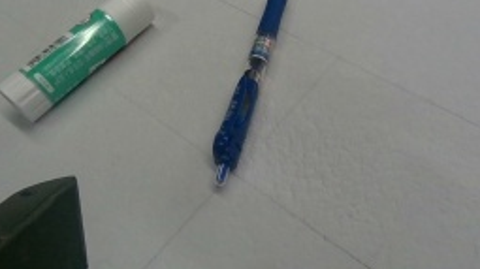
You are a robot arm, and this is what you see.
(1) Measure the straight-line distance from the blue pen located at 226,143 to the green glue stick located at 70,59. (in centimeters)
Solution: Somewhere around 10.2 centimeters.
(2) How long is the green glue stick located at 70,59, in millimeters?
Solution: I'd guess 95 millimeters.
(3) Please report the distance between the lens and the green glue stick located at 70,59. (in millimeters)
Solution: Maybe 222 millimeters.
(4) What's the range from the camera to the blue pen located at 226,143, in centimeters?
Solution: I'd estimate 19.5 centimeters.
